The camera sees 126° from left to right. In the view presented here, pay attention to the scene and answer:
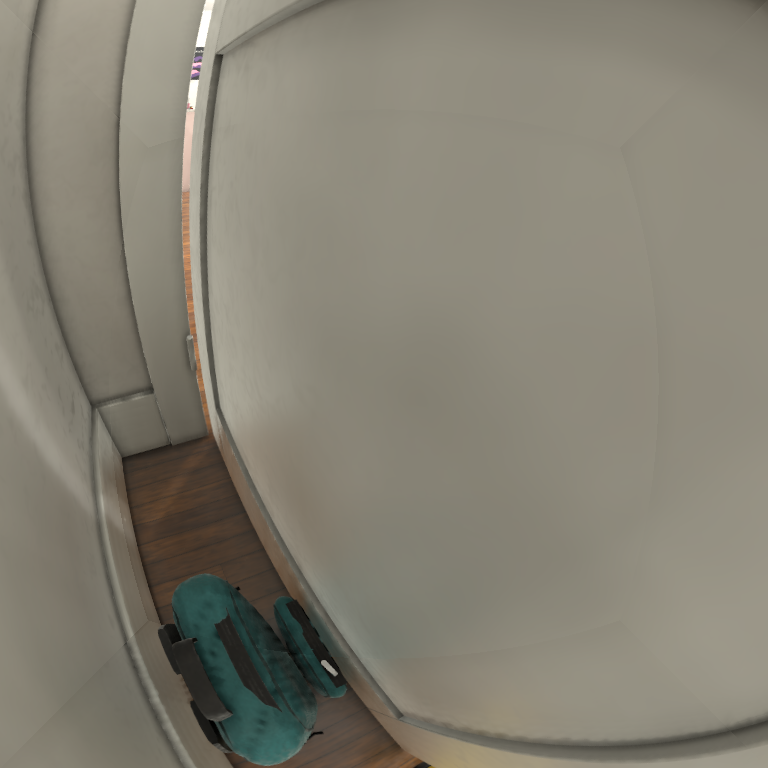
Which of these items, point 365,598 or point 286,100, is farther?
point 365,598

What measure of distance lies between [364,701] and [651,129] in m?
0.78

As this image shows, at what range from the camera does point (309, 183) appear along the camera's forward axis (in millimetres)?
168

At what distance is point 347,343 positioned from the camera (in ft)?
0.58

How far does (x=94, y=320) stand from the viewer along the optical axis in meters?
0.51

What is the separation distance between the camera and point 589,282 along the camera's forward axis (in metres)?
0.07

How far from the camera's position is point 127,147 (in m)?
0.35

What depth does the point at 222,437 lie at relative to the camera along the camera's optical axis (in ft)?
2.25

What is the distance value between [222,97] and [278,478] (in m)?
0.46

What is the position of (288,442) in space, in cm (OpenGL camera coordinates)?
(-8.7, -5.4, -30.9)

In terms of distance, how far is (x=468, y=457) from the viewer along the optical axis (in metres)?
0.13

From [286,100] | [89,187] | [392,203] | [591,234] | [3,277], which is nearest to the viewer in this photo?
[591,234]

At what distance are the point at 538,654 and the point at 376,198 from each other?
0.697 ft

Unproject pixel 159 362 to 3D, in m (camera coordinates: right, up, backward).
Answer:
(-0.483, 0.046, -0.645)

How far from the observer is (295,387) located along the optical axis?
0.26 metres

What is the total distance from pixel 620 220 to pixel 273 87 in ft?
0.80

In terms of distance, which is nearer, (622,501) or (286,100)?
(622,501)

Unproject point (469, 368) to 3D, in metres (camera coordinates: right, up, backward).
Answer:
(0.029, 0.005, -0.115)

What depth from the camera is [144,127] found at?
0.34m

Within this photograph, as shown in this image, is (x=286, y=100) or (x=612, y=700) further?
(x=286, y=100)

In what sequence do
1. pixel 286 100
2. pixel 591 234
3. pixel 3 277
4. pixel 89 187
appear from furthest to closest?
pixel 89 187 > pixel 3 277 > pixel 286 100 > pixel 591 234

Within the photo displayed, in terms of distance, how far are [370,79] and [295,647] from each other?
0.64 metres

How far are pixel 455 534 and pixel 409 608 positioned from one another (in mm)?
106
